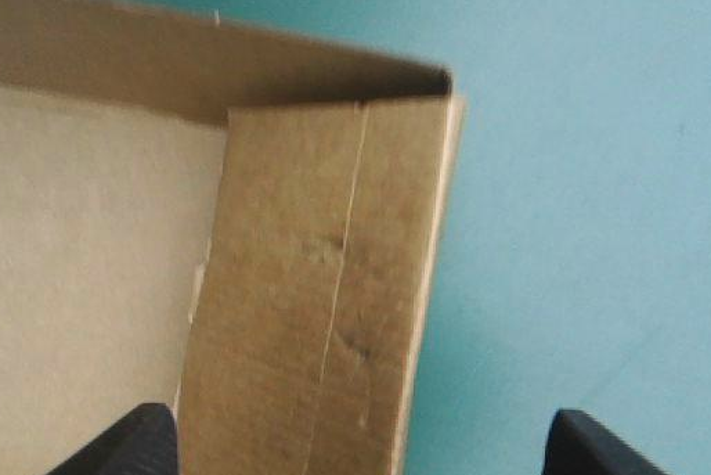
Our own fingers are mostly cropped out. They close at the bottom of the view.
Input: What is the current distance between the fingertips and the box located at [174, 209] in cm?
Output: 19 centimetres
